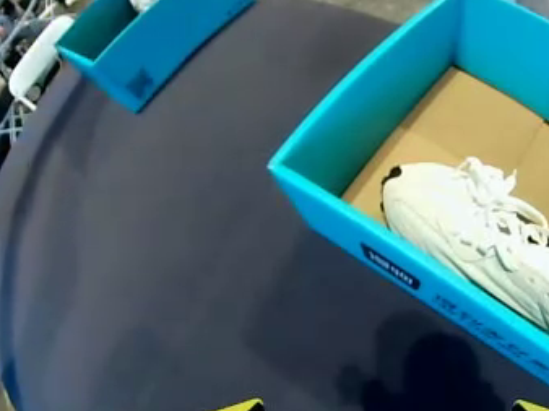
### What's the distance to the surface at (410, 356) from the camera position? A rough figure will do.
Somewhere near 29 cm.

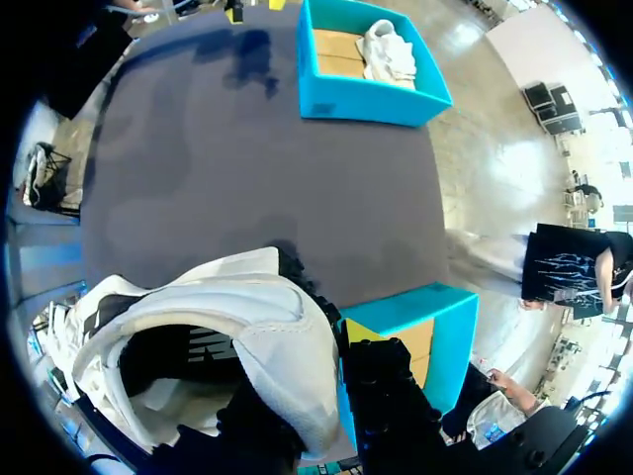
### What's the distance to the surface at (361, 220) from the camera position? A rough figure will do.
Somewhere near 42 cm.

